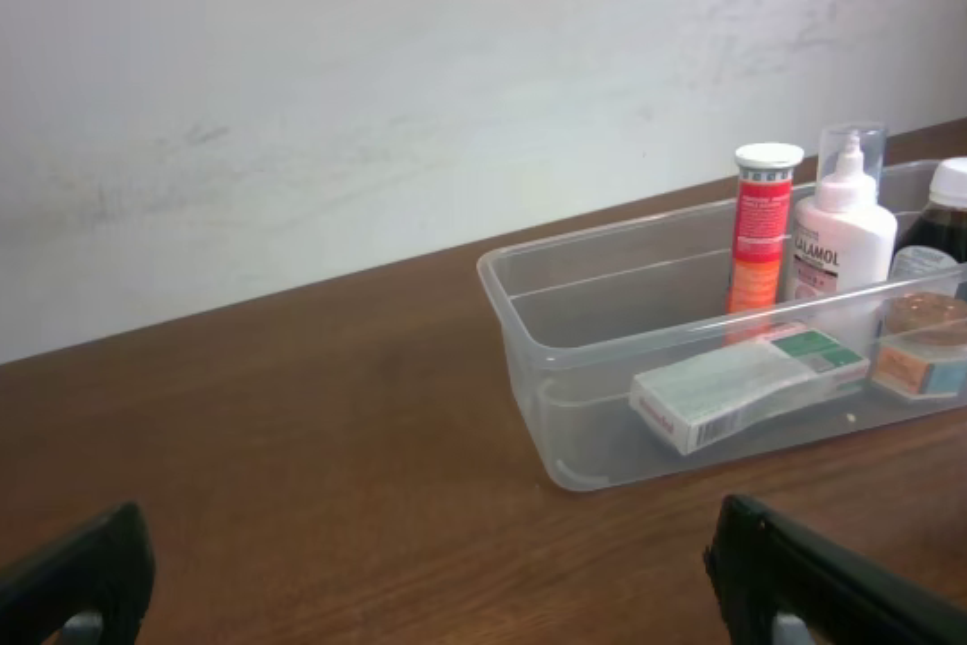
How far should I advance the hand so its fingertips are level with the container at 607,294?

29.5 cm

If the gripper were to line up with the container at 607,294, would it shift left or right?

Right

depth from camera for the small jar

29.9 cm

State the lateral offset of the small jar with respect to the gripper tips.

Right: 25.7 cm

